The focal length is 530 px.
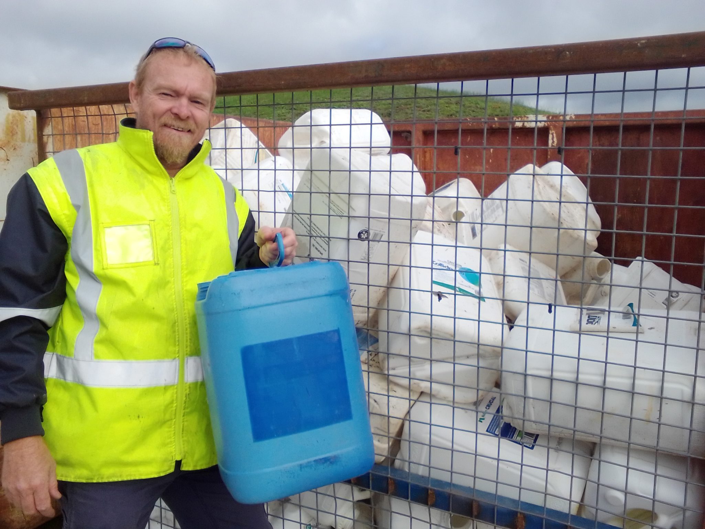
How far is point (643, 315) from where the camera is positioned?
135 centimetres

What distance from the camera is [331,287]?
1199 mm

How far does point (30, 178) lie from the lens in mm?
1170

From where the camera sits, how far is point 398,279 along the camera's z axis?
1.82m

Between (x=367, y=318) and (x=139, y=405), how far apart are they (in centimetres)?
82

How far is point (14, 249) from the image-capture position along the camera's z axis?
1146 mm

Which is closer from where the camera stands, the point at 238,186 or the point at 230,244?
the point at 230,244

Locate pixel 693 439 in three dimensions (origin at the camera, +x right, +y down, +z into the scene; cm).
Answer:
(87, 45, 136)

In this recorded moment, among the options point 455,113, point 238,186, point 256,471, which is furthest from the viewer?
point 455,113

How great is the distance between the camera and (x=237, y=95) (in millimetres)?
1774

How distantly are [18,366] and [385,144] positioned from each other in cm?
221

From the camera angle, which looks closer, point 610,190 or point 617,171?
point 617,171

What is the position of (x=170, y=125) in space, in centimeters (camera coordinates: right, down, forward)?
(-46, -35, 133)

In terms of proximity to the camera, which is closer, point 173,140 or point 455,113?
point 173,140

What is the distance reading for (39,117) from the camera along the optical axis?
2232mm

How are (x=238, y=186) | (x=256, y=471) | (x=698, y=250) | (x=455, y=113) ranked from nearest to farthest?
1. (x=256, y=471)
2. (x=238, y=186)
3. (x=698, y=250)
4. (x=455, y=113)

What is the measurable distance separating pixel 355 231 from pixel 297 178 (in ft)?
2.27

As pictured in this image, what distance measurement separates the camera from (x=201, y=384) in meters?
1.35

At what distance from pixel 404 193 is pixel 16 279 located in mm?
1088

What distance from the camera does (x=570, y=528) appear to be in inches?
57.9

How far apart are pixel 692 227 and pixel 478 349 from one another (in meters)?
1.65

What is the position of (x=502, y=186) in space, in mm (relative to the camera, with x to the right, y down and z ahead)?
(688, -355, 2445)

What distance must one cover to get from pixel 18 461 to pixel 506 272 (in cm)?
161
